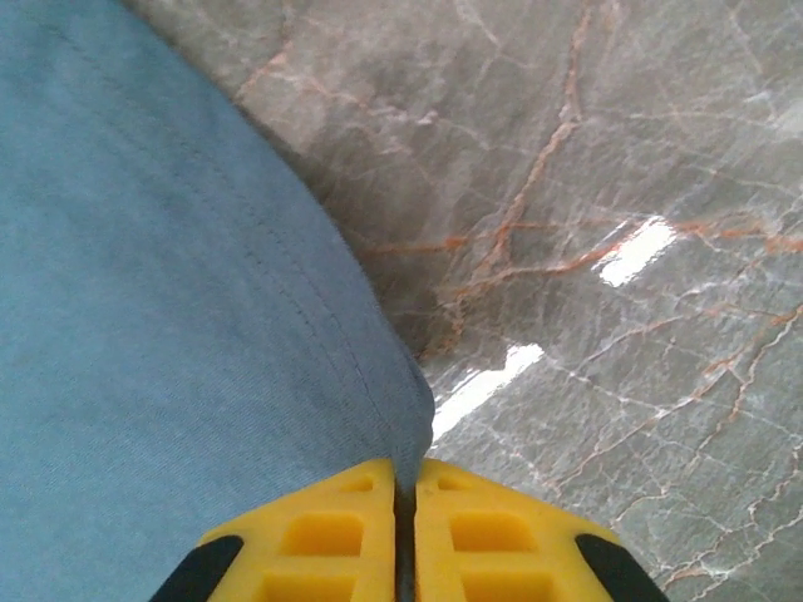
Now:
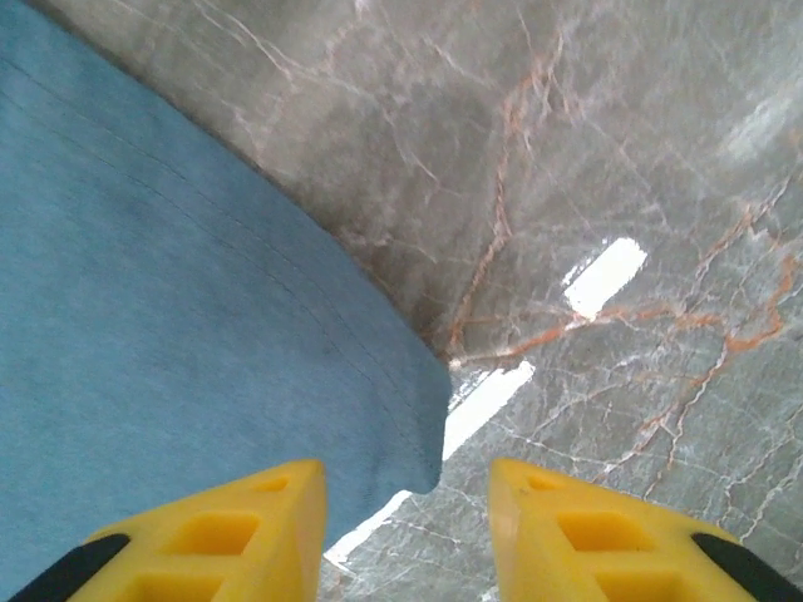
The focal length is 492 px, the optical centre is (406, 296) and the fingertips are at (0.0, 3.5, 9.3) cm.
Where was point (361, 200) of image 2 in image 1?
[406, 64]
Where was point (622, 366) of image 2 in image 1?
[694, 295]
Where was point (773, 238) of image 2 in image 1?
out of view
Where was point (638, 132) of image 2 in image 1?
out of view
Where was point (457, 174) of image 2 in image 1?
[523, 38]
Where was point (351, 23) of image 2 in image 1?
out of view
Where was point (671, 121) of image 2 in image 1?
out of view
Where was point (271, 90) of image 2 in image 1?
out of view
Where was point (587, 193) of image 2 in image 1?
[681, 72]
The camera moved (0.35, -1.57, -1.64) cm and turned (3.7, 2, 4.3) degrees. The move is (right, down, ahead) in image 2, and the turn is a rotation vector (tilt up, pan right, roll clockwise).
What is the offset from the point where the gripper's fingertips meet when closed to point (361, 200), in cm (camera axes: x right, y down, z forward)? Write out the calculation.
Match in image 1: (406, 64)
Lens distortion: small
Corrected for the turn = (406, 64) rotated by (-3.7, -2, -4.3) degrees = (373, 103)
Parallax in y = 103 - 200 = -97 px
Pixels from centre = 103 - 296 = -193 px
Depth = (focal length × move down - pixels from centre × move ahead) / parallax = (492 × (-1.57) - (-193) × (-1.64)) / (-97) = (-772.44 - 316.52) / (-97) = -1088.96 / (-97) = 11.2 cm
Right of the camera = (x - centre x) × depth / focal length = (361 - 406) × 11.2 / 492 = -1.0 cm
Down from the camera = (y - centre y) × depth / focal length = (200 - 296) × 11.2 / 492 = -2.2 cm
From the fingertips = (right, down, depth) - fingertips = (-1.0, -2.2, 11.2) - (0.0, 3.5, 9.3) = (-1.0, -5.7, 1.9) cm
Between the fingers? no
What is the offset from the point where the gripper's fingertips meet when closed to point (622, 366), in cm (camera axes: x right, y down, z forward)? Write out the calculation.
Match in image 1: (694, 295)
Lens distortion: small
Corrected for the turn = (694, 295) rotated by (-3.7, -2, -4.3) degrees = (672, 306)
Parallax in y = 306 - 366 = -60 px
Pixels from centre = 306 - 296 = 10 px
Depth = (focal length × move down - pixels from centre × move ahead) / parallax = (492 × (-1.57) - 10 × (-1.64)) / (-60) = (-772.44 - (-16.4)) / (-60) = -756.04 / (-60) = 12.6 cm
Right of the camera = (x - centre x) × depth / focal length = (622 - 406) × 12.6 / 492 = 5.5 cm
Down from the camera = (y - centre y) × depth / focal length = (366 - 296) × 12.6 / 492 = 1.8 cm
From the fingertips = (right, down, depth) - fingertips = (5.5, 1.8, 12.6) - (0.0, 3.5, 9.3) = (5.5, -1.7, 3.3) cm
Between the fingers? no
